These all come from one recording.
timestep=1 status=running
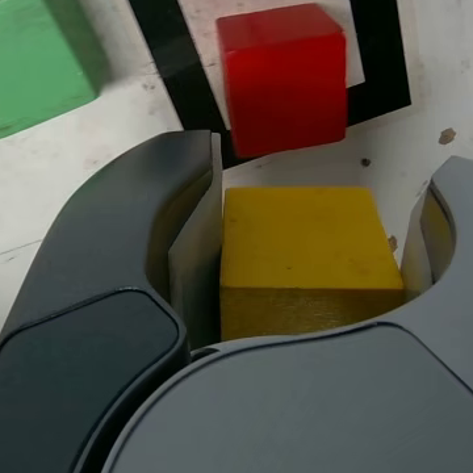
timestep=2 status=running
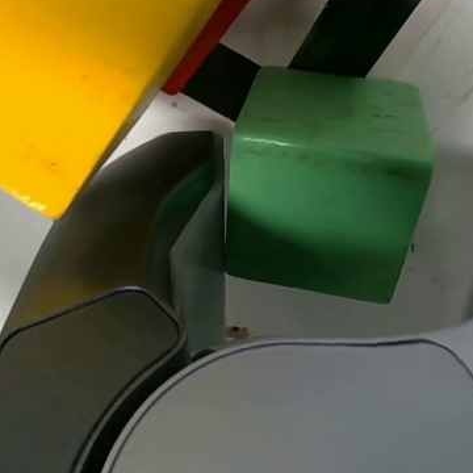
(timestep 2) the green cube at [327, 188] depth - 97 mm
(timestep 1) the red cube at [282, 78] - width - 41 mm
